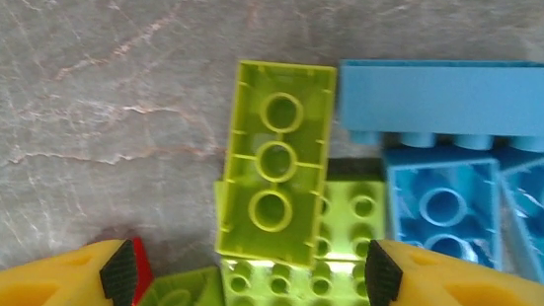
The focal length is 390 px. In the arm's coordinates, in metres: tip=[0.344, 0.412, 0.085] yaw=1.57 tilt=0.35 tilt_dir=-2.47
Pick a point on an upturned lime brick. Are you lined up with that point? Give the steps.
Upturned lime brick: pixel (276, 160)
Spot straight below the gripper: (273, 201)
Error right in the image ≈ 0.000 m
Error up in the image ≈ 0.012 m
Image right, in the arm's axes = (cos(yaw), sin(yaw)) = (cos(1.57), sin(1.57)) = (0.001, 1.000)
Image up, in the arm's axes = (-sin(yaw), cos(yaw)) = (-1.000, 0.001)
Move = error right × image right + error up × image up = 0.000 × (0.001, 1.000) + 0.012 × (-1.000, 0.001) = (-0.012, 0.000) m
Goal = tip + move = (0.344, 0.412) + (-0.012, 0.000) = (0.332, 0.412) m
Length of the move = √((-0.012)² + 0.000²) = 0.012 m
Lined up (within 0.02 m)? 0.012 < 0.02, so yes
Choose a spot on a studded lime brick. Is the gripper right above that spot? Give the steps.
Studded lime brick: pixel (324, 298)
Spot straight below the gripper: (273, 201)
Error right in the image ≈ 0.017 m
Error up in the image ≈ -0.047 m
Image right, in the arm's axes = (cos(yaw), sin(yaw)) = (cos(1.57), sin(1.57)) = (0.001, 1.000)
Image up, in the arm's axes = (-sin(yaw), cos(yaw)) = (-1.000, 0.001)
Move = error right × image right + error up × image up = 0.017 × (0.001, 1.000) + (-0.047) × (-1.000, 0.001) = (0.047, 0.017) m
Goal = tip + move = (0.344, 0.412) + (0.047, 0.017) = (0.391, 0.429) m
Length of the move = √(0.047² + 0.017²) = 0.050 m
Lined up (within 0.02 m)? 0.050 ≥ 0.02, so no
